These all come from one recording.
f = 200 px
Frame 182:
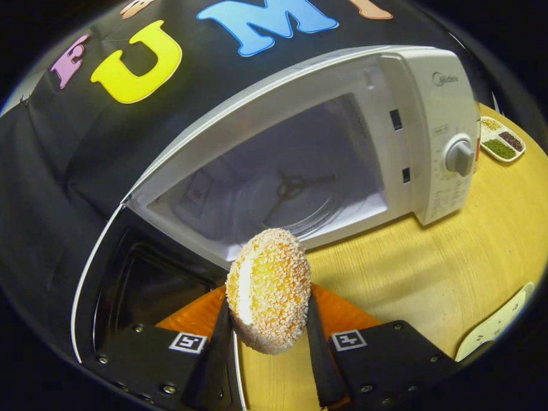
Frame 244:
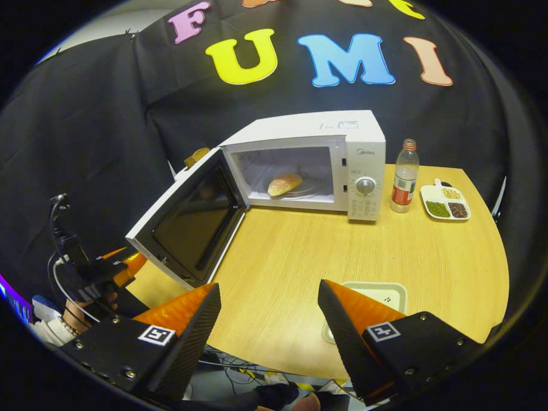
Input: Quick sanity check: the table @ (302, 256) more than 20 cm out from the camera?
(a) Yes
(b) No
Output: a
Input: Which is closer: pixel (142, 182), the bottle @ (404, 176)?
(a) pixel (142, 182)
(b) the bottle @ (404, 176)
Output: b
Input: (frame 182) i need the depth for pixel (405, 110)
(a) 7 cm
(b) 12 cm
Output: b
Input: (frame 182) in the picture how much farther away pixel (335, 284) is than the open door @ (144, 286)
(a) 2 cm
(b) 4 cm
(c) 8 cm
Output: c
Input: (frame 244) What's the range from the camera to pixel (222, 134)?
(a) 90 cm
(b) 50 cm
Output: a
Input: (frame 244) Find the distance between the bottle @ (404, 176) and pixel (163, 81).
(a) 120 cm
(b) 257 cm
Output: a
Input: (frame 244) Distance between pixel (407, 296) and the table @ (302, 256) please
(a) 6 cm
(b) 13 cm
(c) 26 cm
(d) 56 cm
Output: c
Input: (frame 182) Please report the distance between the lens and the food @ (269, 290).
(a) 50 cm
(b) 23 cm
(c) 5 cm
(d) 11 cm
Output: d
